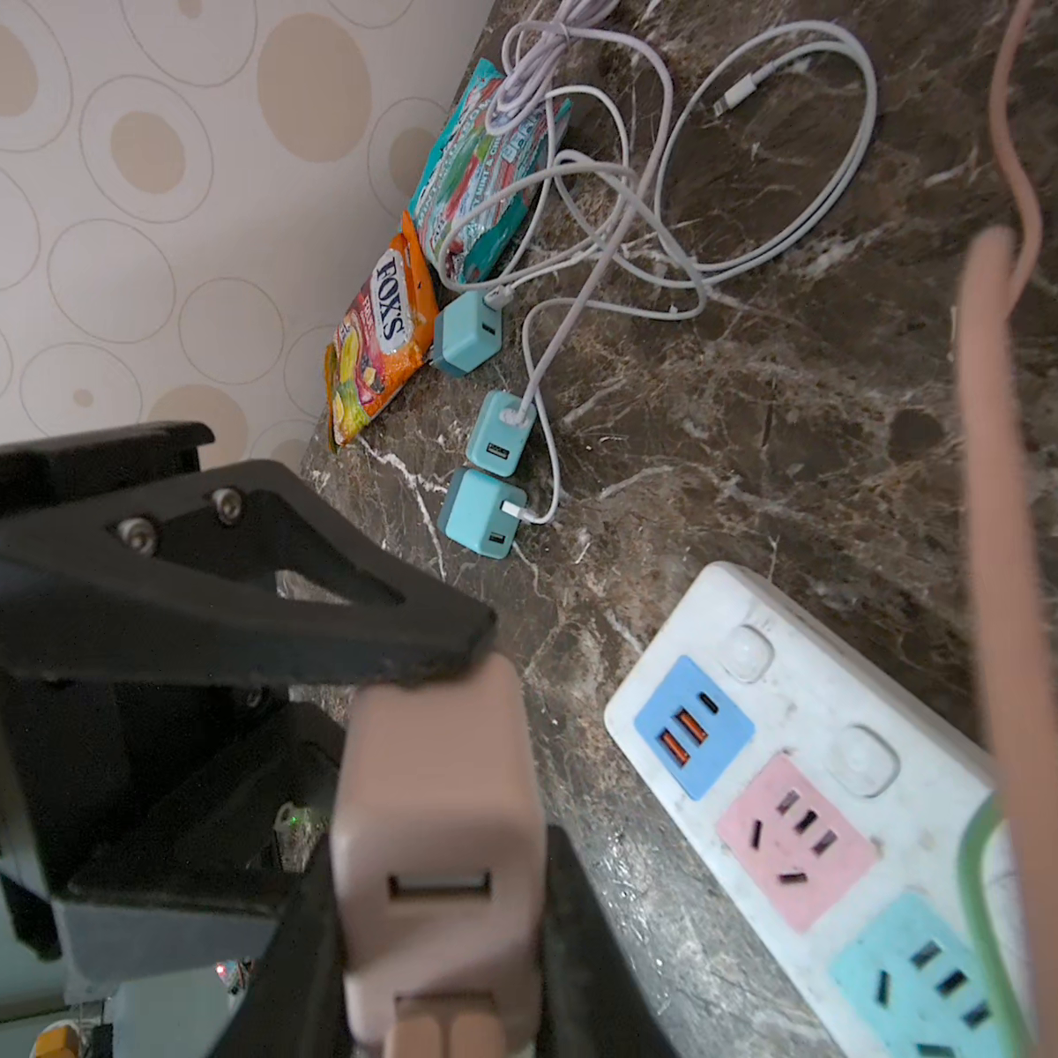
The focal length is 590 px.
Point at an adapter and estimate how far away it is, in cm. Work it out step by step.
Position in the image: (501, 428)
Edge pixels: (485, 470), (515, 395)
Span in pixels = sqrt((515 - 485)^2 + (470 - 395)^2) = 81 px
True span ≈ 4.1 cm
Distance = focal length * true span / span in pixels = 590 * 4.1 / 81 = 29.9 cm
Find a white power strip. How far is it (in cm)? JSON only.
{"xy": [842, 831], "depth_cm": 16.6}
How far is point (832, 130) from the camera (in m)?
0.241
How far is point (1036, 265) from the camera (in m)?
0.181
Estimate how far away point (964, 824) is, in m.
0.147
